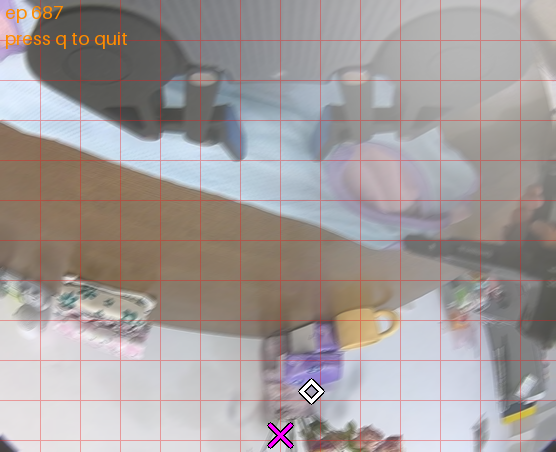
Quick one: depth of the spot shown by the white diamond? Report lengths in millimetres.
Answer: Approximately 499 mm.
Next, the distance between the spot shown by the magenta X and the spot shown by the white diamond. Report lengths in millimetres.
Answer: Approximately 244 mm.
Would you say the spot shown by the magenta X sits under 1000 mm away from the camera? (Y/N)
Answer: Y.
